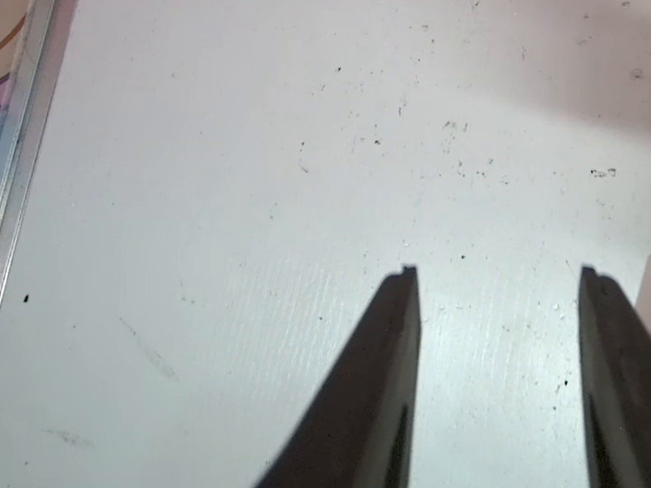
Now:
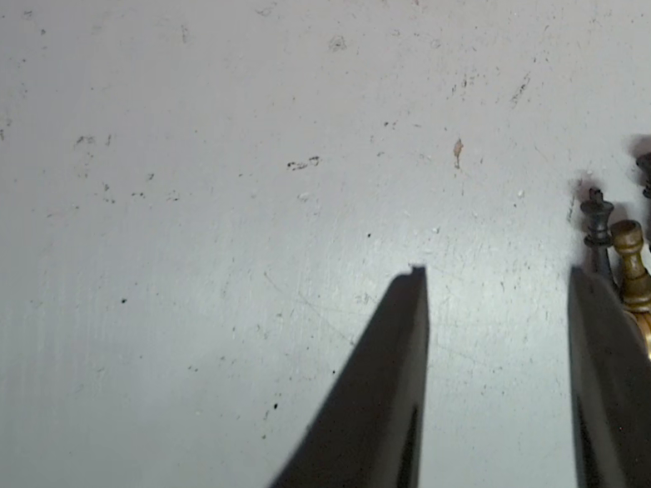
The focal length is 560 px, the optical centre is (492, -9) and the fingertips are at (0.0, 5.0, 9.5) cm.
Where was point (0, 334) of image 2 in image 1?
[381, 261]
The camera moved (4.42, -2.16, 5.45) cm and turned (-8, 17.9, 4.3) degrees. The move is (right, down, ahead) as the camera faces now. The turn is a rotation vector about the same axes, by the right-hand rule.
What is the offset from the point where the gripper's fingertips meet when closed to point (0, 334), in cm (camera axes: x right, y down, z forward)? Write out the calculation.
Match in image 1: (381, 261)
Lens distortion: small
Corrected for the turn = (381, 261) rotated by (8, -17.9, -4.3) degrees = (214, 208)
Shift in x = 214 − 0 = 214 px
Pixels from centre = 214 − 492 = -278 px
Depth = (focal length × move right − pixels from centre × move ahead) / shift = (560 × 4.42 − (-278) × 5.45) / 214 = (2475.2 − (-1515.1)) / 214 = 3990.3 / 214 = 18.6 cm
Right of the camera ≈ -16.4 cm
Down from the camera ≈ 10.7 cm
From the fingertips = (right, down, depth) − fingertips = (-16.4, 10.7, 18.6) − (0.0, 5.0, 9.5) = (-16.4, 5.7, 9.1) cm
Between the fingers? no
